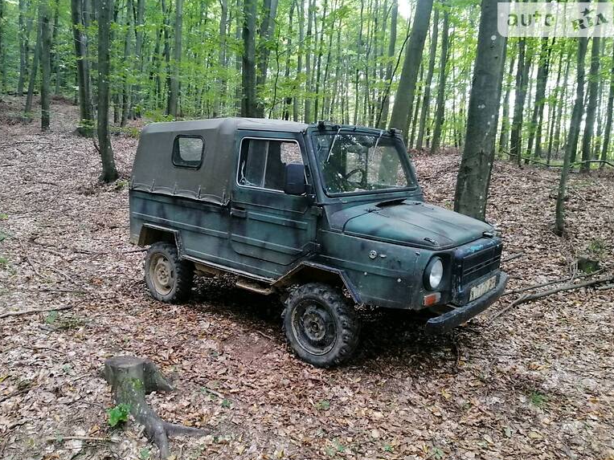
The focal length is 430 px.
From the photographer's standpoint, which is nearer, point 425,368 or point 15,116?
point 425,368

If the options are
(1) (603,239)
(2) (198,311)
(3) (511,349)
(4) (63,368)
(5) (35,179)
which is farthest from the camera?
(5) (35,179)

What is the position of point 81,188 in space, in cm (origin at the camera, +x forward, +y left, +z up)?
(1266, 663, 123)

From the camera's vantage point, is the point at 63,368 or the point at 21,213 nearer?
the point at 63,368

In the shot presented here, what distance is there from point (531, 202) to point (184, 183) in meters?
7.95

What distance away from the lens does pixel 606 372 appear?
448 cm

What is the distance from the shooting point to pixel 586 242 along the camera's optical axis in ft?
25.9

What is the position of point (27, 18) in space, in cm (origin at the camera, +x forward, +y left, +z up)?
(2400, 1555, 1176)

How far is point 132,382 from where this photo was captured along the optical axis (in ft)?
11.9

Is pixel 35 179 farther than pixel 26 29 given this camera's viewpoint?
No

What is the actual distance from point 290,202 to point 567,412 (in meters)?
3.25

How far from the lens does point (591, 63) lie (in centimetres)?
954

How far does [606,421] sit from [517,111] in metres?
13.1

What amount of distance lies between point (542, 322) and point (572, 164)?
11.5 ft

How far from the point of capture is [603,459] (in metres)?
3.31

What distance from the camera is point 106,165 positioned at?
1275 centimetres

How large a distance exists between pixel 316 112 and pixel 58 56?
16023 millimetres

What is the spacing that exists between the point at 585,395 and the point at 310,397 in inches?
103

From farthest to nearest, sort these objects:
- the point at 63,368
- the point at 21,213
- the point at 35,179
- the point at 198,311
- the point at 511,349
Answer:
the point at 35,179 → the point at 21,213 → the point at 198,311 → the point at 511,349 → the point at 63,368

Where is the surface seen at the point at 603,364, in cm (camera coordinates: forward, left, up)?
(465, -318, -144)

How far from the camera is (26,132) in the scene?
19505 mm

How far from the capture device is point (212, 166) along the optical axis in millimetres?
5322

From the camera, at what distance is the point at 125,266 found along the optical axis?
760 cm
